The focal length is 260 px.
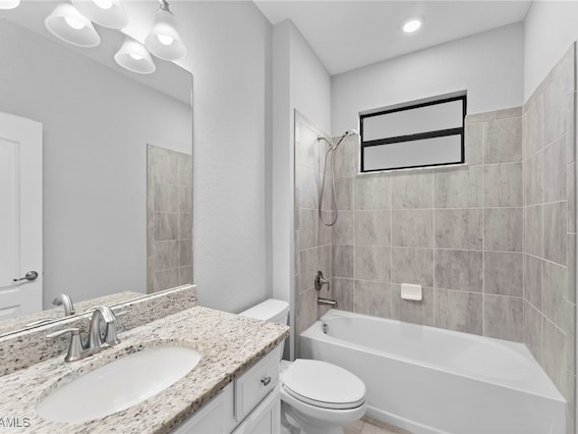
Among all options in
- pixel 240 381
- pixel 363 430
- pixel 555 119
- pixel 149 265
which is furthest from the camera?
pixel 363 430

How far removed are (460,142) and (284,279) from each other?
6.36ft

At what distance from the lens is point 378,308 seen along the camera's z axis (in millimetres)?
2518

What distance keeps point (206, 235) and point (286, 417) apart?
3.94 ft

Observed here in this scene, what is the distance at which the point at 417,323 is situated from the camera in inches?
93.2

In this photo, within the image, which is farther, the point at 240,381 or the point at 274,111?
the point at 274,111

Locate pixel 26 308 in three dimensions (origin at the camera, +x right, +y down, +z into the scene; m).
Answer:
(-0.83, 0.29, 0.82)

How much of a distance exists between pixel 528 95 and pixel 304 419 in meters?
2.64

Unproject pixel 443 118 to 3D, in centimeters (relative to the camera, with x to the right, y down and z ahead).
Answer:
(140, -89, 243)

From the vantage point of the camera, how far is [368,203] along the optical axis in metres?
2.57

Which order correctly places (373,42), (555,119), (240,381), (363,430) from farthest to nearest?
1. (373,42)
2. (363,430)
3. (555,119)
4. (240,381)

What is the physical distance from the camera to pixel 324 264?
8.36 feet

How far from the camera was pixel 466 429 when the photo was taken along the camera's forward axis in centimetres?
161

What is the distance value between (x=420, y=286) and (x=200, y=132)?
216cm

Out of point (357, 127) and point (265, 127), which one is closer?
point (265, 127)

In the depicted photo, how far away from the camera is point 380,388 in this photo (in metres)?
1.85

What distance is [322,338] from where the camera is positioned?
2077 mm

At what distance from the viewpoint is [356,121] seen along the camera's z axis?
266 centimetres

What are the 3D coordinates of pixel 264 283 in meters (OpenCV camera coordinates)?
(-0.19, 0.50, 1.99)

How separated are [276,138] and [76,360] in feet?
5.57

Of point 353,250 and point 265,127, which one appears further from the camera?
point 353,250

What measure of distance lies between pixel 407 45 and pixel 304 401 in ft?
9.13

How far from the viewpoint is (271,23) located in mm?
2045
